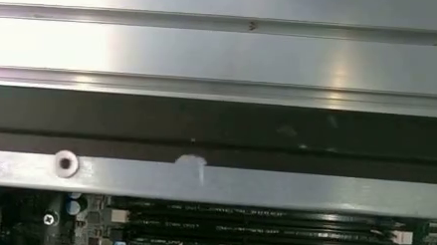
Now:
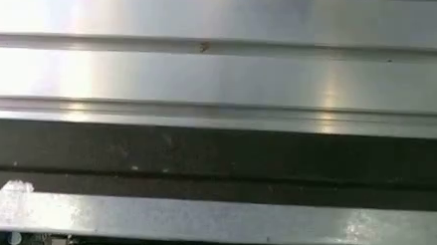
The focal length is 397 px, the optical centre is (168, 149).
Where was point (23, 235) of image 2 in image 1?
[81, 205]
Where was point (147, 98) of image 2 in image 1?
[197, 75]
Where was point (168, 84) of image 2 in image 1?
[218, 62]
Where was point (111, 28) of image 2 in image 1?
[163, 4]
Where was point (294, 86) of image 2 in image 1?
[341, 67]
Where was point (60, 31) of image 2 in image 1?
[112, 5]
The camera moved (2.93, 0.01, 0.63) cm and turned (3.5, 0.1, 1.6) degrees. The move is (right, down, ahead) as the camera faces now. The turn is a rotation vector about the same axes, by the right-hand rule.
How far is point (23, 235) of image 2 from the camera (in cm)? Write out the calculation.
Match in image 1: (81, 205)
Lens distortion: small
With the camera's turn undone = (81, 205) rotated by (-3.5, -0.1, -1.6) degrees = (81, 232)
Parallax in x = 81 - 23 = 58 px
Pixels from centre = 81 - 168 = -87 px
Depth = (focal length * move right - pixels from centre * move ahead) / parallax = (397 * 2.93 - (-87) * 0.63) / 58 = (1163.21 - (-54.81)) / 58 = 1218.02 / 58 = 21.0 cm
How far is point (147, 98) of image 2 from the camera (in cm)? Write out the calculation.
Match in image 1: (197, 75)
Lens distortion: small
With the camera's turn undone = (197, 75) rotated by (-3.5, -0.1, -1.6) degrees = (194, 99)
Parallax in x = 194 - 147 = 47 px
Pixels from centre = 194 - 168 = 26 px
Depth = (focal length * move right - pixels from centre * move ahead) / parallax = (397 * 2.93 - 26 * 0.63) / 47 = (1163.21 - 16.38) / 47 = 1146.83 / 47 = 24.4 cm
